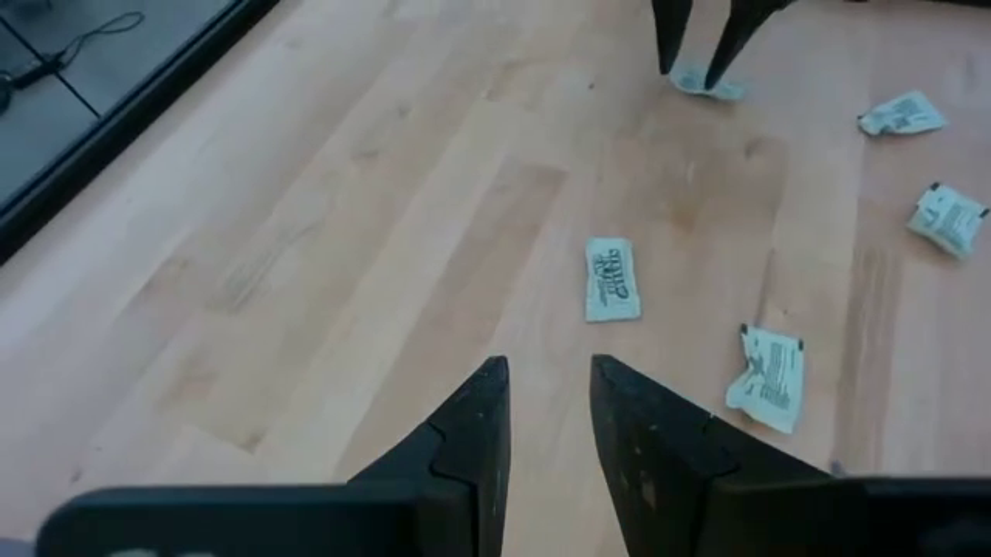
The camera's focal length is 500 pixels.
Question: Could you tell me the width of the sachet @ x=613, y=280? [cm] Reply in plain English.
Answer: A grasp on the sachet @ x=613, y=280 requires a jaw opening of about 3.0 cm.

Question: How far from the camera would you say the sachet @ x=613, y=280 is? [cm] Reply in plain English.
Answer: The range from the camera to the sachet @ x=613, y=280 is 30.6 cm.

